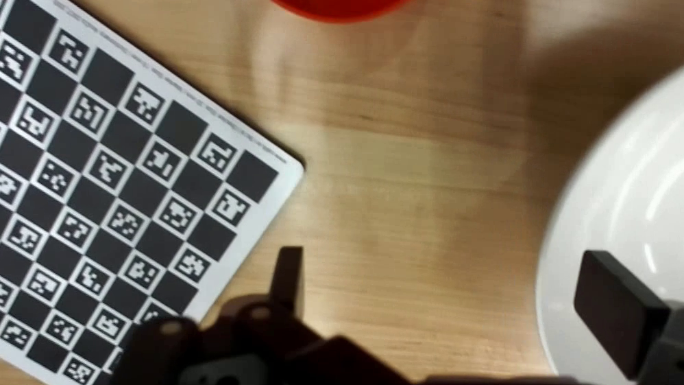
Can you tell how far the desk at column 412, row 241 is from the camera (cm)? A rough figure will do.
The depth is 26 centimeters.
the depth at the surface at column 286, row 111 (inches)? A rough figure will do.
9 inches or so.
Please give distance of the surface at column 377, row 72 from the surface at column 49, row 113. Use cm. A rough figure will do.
Just about 16 centimeters.
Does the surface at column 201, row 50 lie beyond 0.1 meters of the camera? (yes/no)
yes
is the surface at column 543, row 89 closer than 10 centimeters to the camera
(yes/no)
no
